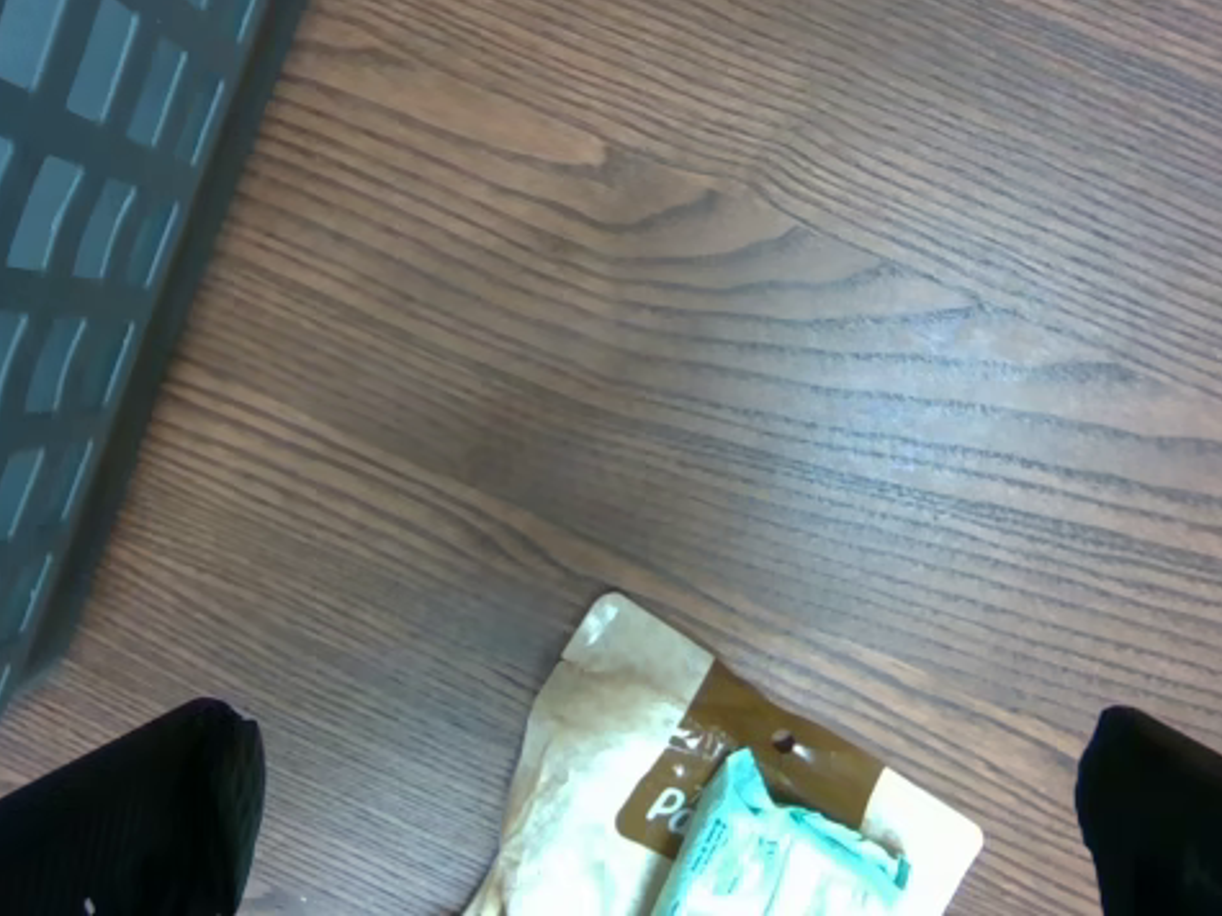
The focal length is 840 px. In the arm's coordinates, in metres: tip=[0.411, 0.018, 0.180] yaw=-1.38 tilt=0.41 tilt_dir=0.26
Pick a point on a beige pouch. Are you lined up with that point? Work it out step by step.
Beige pouch: pixel (649, 711)
Where the gripper would land: (664, 532)
Gap right in the image ≈ -0.005 m
Gap up in the image ≈ -0.055 m
Image right, in the arm's axes = (cos(yaw), sin(yaw)) = (cos(-1.38), sin(-1.38)) = (0.190, -0.982)
Image up, in the arm's axes = (-sin(yaw), cos(yaw)) = (0.982, 0.190)
Move = gap right · image right + gap up · image up = -0.005 · (0.190, -0.982) + (-0.055) · (0.982, 0.190) = (-0.055, -0.006) m
Target = tip + move = (0.411, 0.018) + (-0.055, -0.006) = (0.356, 0.012) m
Distance to move = √((-0.055)² + (-0.006)²) = 0.055 m
Lined up (within 0.02 m)? 0.055 ≥ 0.02, so no
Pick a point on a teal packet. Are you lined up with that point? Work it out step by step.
Teal packet: pixel (775, 863)
Where the gripper would land: (664, 532)
Gap right in the image ≈ 0.035 m
Gap up in the image ≈ -0.094 m
Image right, in the arm's axes = (cos(yaw), sin(yaw)) = (cos(-1.38), sin(-1.38)) = (0.190, -0.982)
Image up, in the arm's axes = (-sin(yaw), cos(yaw)) = (0.982, 0.190)
Move = gap right · image right + gap up · image up = 0.035 · (0.190, -0.982) + (-0.094) · (0.982, 0.190) = (-0.086, -0.052) m
Target = tip + move = (0.411, 0.018) + (-0.086, -0.052) = (0.325, -0.034) m
Distance to move = √((-0.086)² + (-0.052)²) = 0.100 m
Lined up (within 0.02 m)? 0.100 ≥ 0.02, so no
